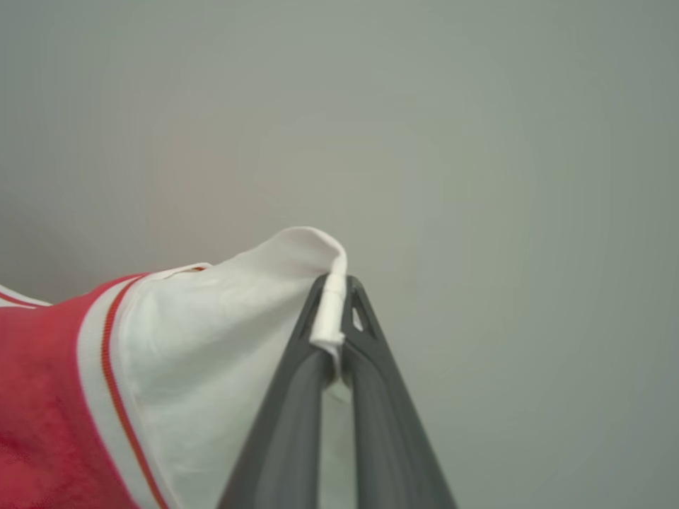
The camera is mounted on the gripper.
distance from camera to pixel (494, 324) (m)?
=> 0.277 m
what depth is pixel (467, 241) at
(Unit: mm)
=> 259 mm
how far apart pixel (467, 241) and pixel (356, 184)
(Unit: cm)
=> 9.2 cm
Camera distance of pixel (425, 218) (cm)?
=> 25.8 cm
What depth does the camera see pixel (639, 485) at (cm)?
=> 32.0 cm
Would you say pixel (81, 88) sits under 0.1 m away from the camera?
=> No
